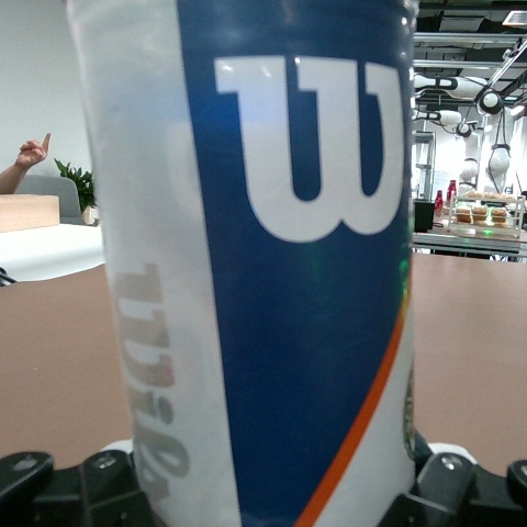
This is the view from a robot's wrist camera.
Prompt: In your own frame, how far and which ways do you need to move to touch the can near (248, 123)? I need it in cm. Round it.
Response: Your fingertips get to the can if you move the hand 0 cm left, 9 cm up and 9 cm back.

